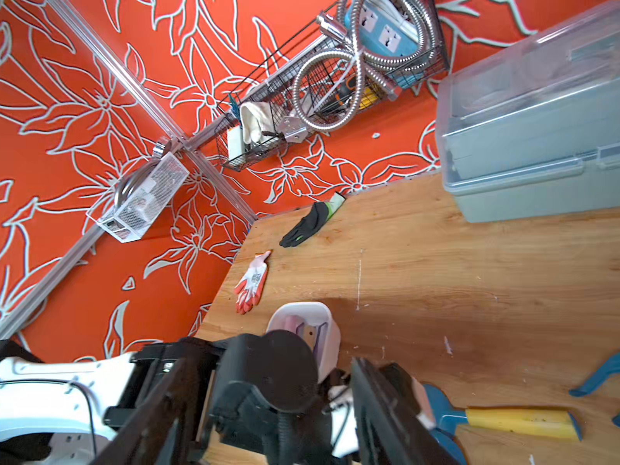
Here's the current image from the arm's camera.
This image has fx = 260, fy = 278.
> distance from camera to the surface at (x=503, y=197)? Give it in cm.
48.6 centimetres.
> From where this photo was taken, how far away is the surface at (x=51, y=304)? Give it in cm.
57.4 centimetres.
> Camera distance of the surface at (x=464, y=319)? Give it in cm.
46.2 centimetres.
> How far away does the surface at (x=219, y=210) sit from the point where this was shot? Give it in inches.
39.9 inches.
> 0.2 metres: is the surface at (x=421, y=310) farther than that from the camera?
Yes.
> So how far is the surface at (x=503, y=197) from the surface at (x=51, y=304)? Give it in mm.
996 millimetres.
